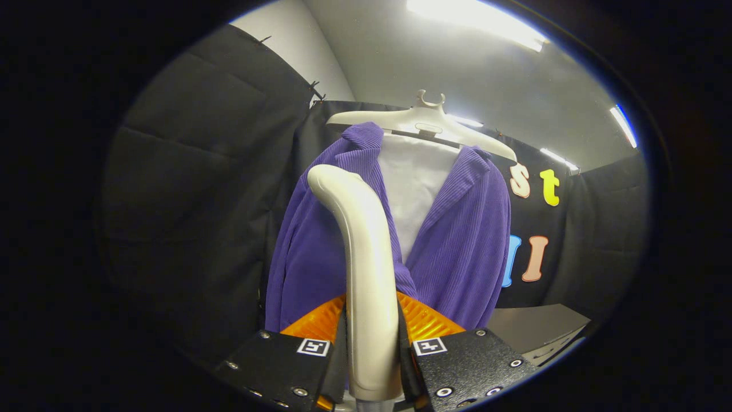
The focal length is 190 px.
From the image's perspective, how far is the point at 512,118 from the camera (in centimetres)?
198.5

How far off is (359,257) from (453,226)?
164 mm

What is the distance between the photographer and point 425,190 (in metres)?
0.262

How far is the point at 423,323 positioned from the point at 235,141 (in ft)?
2.758

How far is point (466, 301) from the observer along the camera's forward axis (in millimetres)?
219

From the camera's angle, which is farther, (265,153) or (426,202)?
(265,153)

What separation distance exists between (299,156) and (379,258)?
3.032 ft

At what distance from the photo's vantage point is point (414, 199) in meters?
0.262

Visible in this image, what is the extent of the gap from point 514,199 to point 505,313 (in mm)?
670

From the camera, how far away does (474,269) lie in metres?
0.225

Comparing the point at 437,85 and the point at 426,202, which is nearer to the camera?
the point at 426,202

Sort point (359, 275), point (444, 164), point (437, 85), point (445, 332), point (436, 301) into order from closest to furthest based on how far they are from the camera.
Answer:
point (445, 332) → point (359, 275) → point (436, 301) → point (444, 164) → point (437, 85)

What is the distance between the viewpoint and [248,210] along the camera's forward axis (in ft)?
2.170

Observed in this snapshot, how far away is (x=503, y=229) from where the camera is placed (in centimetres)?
23.3

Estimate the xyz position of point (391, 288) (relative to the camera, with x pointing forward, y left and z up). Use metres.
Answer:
(0.110, -0.013, -0.054)

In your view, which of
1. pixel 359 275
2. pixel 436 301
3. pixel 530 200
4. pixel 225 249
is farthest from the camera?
pixel 530 200

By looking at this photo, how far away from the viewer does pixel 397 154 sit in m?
0.277

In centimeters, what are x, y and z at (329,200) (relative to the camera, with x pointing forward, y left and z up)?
(14.2, 3.2, 1.1)

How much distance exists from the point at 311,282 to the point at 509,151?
0.433 m

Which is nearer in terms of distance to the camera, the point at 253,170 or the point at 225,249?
the point at 225,249

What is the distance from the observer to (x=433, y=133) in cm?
28.6

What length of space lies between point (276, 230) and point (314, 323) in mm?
754

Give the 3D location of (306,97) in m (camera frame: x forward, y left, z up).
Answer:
(0.934, 0.418, 0.855)
